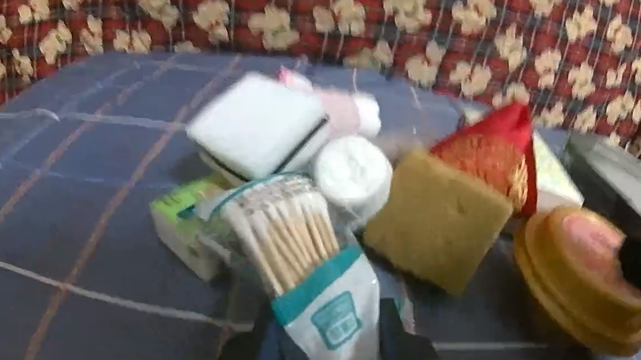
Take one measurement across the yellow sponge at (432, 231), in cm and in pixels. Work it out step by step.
Physical size ~ 6.1 cm
Edges: (411, 273), (463, 172)
Apparent size = sqrt((463 - 411)**2 + (273 - 172)**2) = 114 px
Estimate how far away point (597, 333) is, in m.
0.131
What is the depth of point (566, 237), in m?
0.166
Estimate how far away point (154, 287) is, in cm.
15.3
